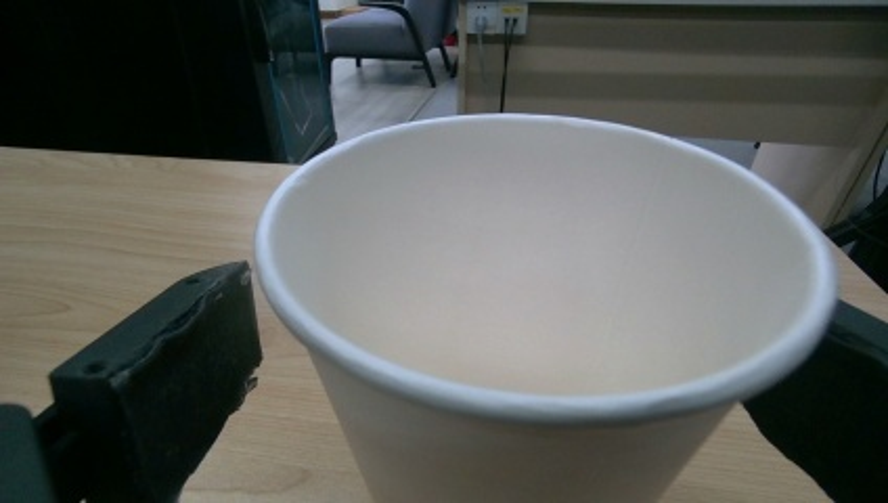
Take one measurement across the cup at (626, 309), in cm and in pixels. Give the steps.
Real size: about 6.0 cm
Endpoints: (275, 309), (830, 309)
Size in pixels = 830 - 275 = 555 px
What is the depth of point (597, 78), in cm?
135.1
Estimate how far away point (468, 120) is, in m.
0.108
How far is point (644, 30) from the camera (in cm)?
126.4
